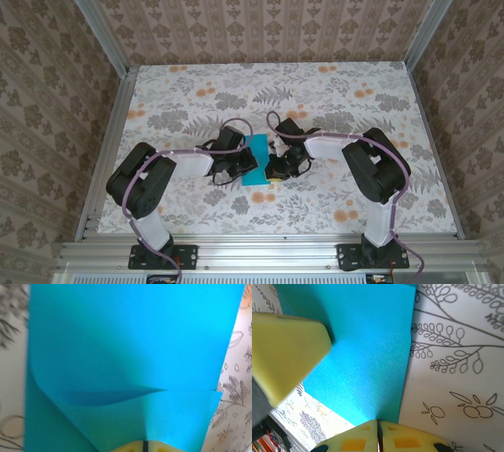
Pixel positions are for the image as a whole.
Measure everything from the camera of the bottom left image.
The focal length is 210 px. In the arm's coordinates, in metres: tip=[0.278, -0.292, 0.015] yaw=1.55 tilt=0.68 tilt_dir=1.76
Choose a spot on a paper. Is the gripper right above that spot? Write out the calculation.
Paper: at (139, 325)
Going straight down, the gripper lands at: (142, 447)
Offset right in the picture: about -0.001 m
Offset up in the picture: about 0.055 m
Picture right, in the arm's axes = (cos(yaw), sin(yaw)) = (cos(1.55), sin(1.55)) = (0.021, 1.000)
Picture up, in the arm's axes = (-sin(yaw), cos(yaw)) = (-1.000, 0.021)
Move = offset right * picture right + offset up * picture up = -0.001 * (0.021, 1.000) + 0.055 * (-1.000, 0.021) = (-0.055, 0.000) m
Target = tip + move = (0.278, -0.292) + (-0.055, 0.000) = (0.223, -0.292) m
Length of the move = sqrt((-0.055)^2 + 0.000^2) = 0.055 m
Lined up (within 0.02 m)? 0.055 >= 0.02, so no
